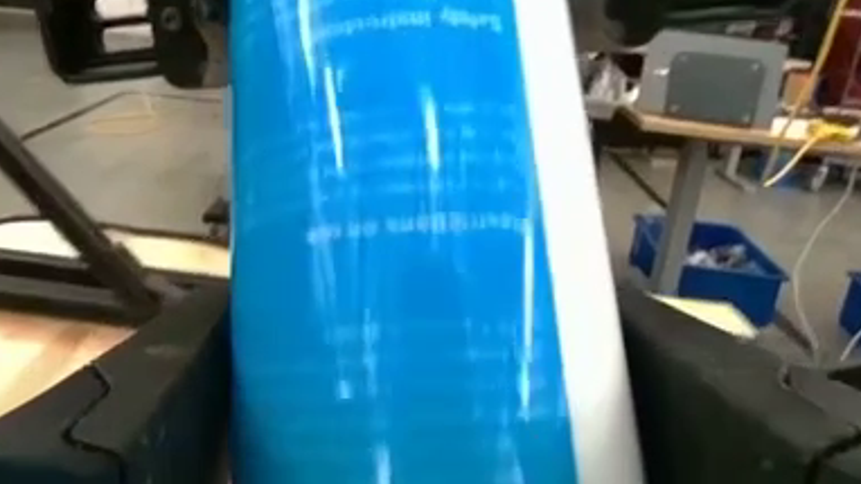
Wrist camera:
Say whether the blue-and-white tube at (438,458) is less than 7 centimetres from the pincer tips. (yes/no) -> Yes
